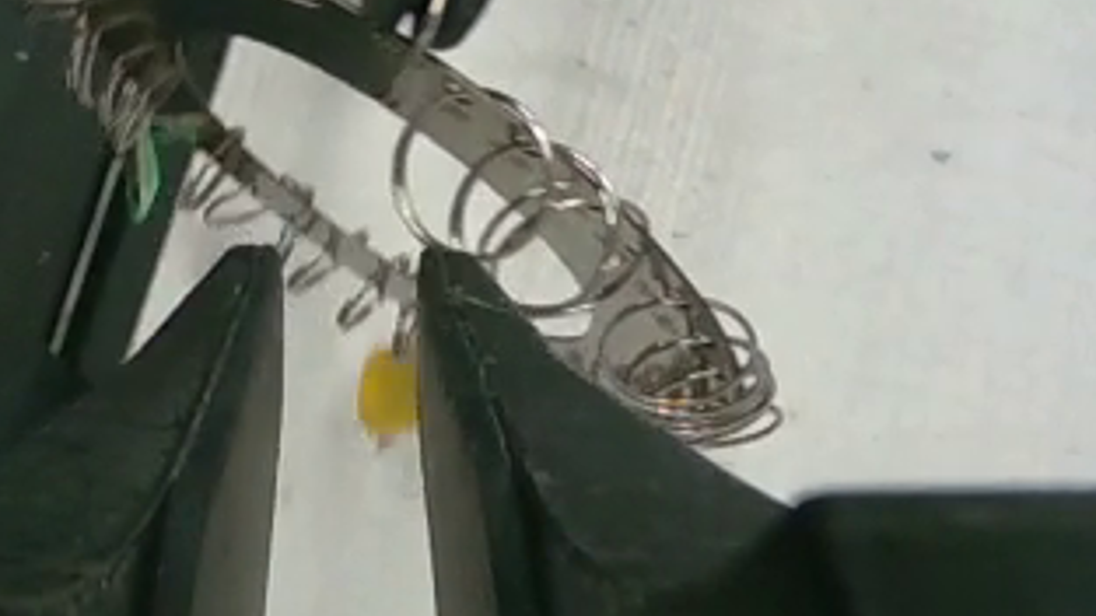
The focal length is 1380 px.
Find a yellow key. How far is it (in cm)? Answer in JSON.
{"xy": [390, 376], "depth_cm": 40.0}
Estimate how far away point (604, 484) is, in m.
0.083
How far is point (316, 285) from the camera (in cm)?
41.3
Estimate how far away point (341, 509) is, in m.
0.397
